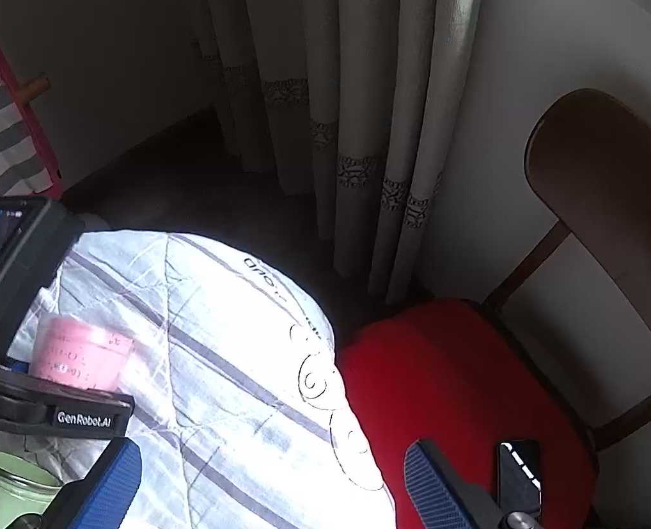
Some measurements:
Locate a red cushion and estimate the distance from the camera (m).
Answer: <458, 395>, 0.511 m
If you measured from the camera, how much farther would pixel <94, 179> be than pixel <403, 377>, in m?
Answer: Roughly 0.763 m.
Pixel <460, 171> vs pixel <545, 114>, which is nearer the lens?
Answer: Closer: pixel <545, 114>
